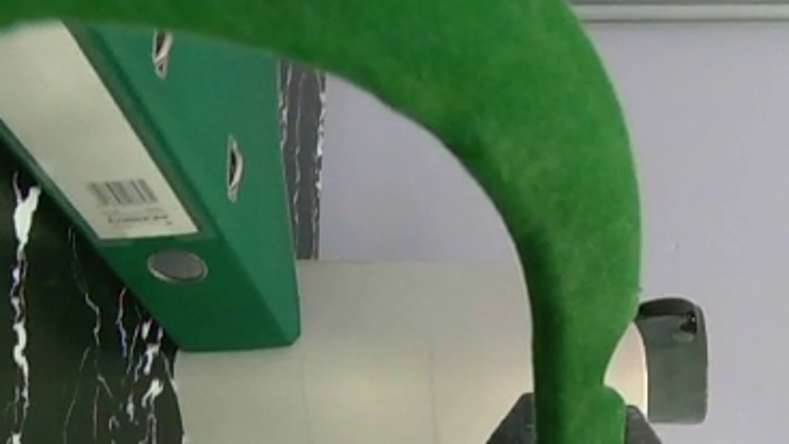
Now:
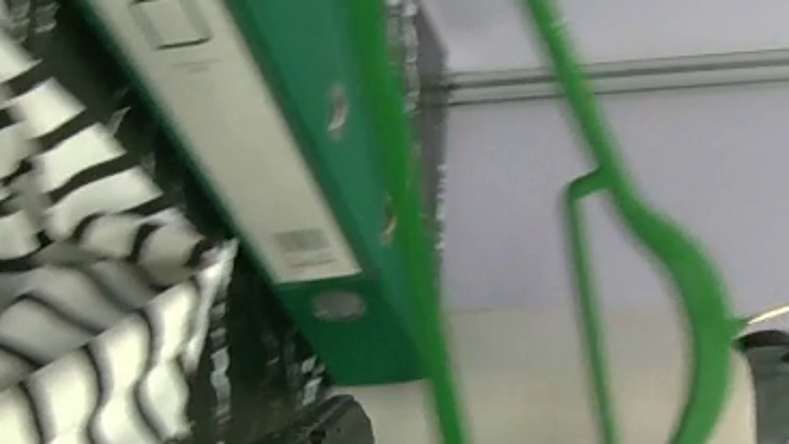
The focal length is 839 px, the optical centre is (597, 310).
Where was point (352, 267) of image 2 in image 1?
[187, 225]
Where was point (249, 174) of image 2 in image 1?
[48, 113]
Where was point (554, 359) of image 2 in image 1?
[432, 326]
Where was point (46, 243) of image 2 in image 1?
out of view
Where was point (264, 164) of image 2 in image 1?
[66, 101]
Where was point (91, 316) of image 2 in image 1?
out of view
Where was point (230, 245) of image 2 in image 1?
[33, 195]
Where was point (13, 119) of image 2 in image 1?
out of view
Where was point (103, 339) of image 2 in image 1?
out of view
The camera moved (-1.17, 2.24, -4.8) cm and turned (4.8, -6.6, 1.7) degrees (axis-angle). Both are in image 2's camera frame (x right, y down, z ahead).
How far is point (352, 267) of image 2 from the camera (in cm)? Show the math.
Match in image 1: (187, 225)
Lens distortion: small
Corrected for the turn = (187, 225) rotated by (-4.8, 6.6, -1.7) degrees = (301, 308)
Parallax in x = 301 - 352 = -51 px
Pixels from centre = 301 - 597 = -296 px
Depth = (focal length * move right - pixels from centre * move ahead) / parallax = (839 * (-1.17) - (-296) * (-4.8)) / (-51) = (-981.63 - 1420.8) / (-51) = -2402.43 / (-51) = 47.1 cm
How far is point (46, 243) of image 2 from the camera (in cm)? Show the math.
Match in image 1: out of view, so can't triangulate
Depth ~ 27.0 cm
